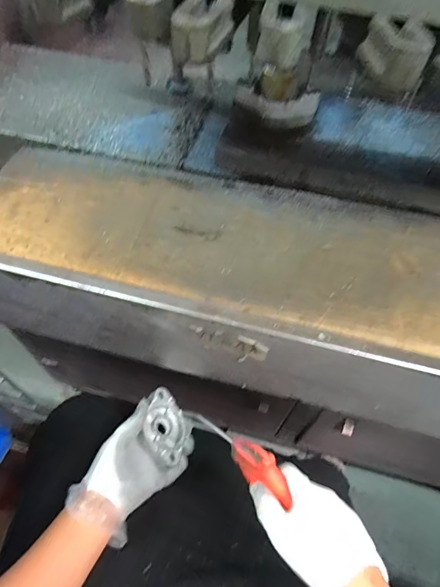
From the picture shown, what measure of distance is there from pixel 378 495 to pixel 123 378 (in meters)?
0.748

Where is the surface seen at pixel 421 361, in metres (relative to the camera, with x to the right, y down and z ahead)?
(0.174, 0.059, 0.323)

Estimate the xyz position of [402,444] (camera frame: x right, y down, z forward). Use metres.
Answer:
(0.366, 0.304, 0.751)

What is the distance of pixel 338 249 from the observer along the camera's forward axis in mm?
405

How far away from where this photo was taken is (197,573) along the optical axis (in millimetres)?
432

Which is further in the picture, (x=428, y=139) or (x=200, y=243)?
(x=428, y=139)

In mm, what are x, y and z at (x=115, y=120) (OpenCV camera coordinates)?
(-160, -265, 572)

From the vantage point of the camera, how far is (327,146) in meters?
0.457

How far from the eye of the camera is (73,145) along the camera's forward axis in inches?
21.35

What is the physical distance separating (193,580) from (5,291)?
387 millimetres

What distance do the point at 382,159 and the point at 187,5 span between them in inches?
11.43

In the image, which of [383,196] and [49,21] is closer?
[383,196]

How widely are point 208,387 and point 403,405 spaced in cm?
58.1

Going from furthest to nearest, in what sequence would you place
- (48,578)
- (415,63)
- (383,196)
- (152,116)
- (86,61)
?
(86,61), (152,116), (383,196), (48,578), (415,63)

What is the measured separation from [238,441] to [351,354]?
0.519 feet

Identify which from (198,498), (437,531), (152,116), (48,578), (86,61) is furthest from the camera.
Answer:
(437,531)

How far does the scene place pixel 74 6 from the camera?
289 millimetres

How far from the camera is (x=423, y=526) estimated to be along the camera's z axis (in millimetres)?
985

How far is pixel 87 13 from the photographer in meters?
0.305

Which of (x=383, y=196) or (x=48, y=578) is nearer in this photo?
(x=48, y=578)

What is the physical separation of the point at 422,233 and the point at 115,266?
33.9 cm

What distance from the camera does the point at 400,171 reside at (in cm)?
44.7

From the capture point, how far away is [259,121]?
462 millimetres
